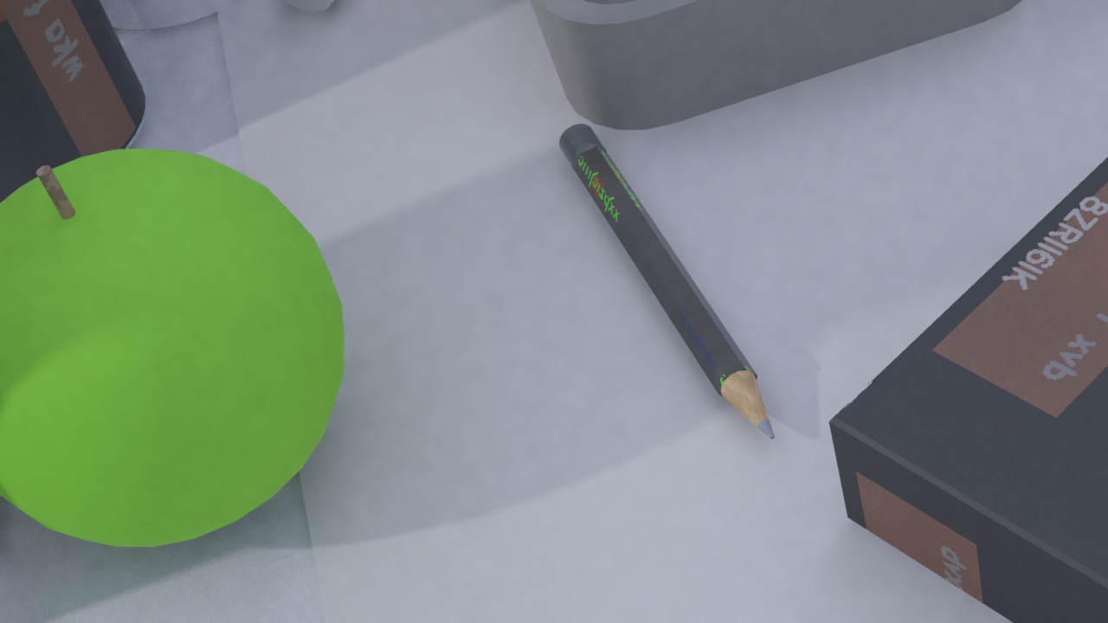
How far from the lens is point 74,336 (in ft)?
1.011

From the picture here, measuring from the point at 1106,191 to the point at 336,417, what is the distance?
0.150 metres

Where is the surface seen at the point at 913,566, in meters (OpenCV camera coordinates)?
(0.060, 0.042, 0.313)

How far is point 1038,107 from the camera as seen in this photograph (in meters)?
0.382

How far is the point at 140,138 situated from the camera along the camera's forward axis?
17.62 inches

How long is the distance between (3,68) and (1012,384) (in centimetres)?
22.8

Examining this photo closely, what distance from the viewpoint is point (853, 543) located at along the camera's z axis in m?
0.319

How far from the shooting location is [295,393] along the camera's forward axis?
32.5cm

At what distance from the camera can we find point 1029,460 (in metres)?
0.289

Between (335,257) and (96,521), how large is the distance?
0.096m

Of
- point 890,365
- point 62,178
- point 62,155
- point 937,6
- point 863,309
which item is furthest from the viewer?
point 62,155

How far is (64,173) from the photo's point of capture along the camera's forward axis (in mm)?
332

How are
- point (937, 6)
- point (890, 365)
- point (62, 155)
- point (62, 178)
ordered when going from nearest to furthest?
point (890, 365) → point (62, 178) → point (937, 6) → point (62, 155)

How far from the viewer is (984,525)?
28.7 centimetres

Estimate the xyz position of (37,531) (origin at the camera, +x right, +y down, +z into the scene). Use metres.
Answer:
(-0.101, 0.043, 0.367)

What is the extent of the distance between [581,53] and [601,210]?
0.036m

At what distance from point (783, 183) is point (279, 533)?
123mm

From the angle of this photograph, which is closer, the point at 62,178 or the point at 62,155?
the point at 62,178

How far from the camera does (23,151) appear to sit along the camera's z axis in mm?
421

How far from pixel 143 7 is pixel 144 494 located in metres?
0.190

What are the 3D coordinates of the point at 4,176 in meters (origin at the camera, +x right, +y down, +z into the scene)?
(-0.124, -0.031, 0.424)

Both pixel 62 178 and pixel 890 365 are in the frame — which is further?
pixel 62 178

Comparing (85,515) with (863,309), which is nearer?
(85,515)
